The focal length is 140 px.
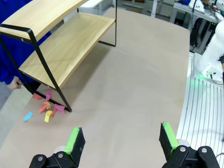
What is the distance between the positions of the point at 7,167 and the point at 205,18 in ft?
7.734

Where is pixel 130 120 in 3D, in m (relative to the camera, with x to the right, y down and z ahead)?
(0.068, 0.132, 0.503)

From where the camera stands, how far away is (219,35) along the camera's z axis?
1.849ft

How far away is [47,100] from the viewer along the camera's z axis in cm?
54.3

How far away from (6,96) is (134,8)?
9.811 feet

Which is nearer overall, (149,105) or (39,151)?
(39,151)

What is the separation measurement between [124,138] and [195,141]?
0.396m

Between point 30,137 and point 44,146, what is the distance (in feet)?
0.228

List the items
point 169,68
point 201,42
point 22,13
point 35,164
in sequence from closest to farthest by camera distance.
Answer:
point 35,164 → point 22,13 → point 169,68 → point 201,42

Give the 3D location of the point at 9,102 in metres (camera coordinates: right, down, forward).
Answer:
(-1.308, 0.232, 1.466)

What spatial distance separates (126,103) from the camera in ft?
1.781

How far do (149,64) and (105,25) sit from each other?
275 mm

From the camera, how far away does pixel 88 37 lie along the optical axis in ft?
1.689

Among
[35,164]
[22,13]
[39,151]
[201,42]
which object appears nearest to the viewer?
[35,164]

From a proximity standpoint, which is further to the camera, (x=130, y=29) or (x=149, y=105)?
(x=130, y=29)

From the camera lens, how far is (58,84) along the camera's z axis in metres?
0.393

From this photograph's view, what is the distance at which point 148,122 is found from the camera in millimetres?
496

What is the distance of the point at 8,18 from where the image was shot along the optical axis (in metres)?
0.304

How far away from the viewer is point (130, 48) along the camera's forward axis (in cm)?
71.5

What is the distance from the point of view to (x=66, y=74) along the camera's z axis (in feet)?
1.356

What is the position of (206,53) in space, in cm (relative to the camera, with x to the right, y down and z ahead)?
(58.2, -19.0, 72.2)

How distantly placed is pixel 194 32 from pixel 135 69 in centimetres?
192.3

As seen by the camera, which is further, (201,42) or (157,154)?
(201,42)
